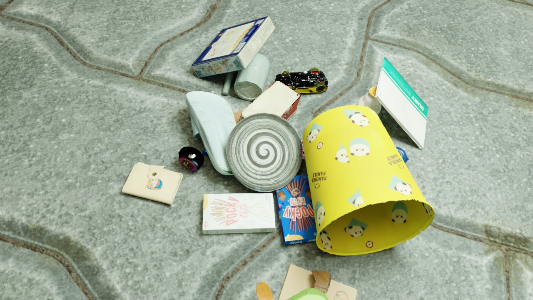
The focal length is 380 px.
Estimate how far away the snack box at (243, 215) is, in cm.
84.2
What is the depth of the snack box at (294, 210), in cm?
85.8
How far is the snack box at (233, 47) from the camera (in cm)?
103.8
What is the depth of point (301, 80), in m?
1.03
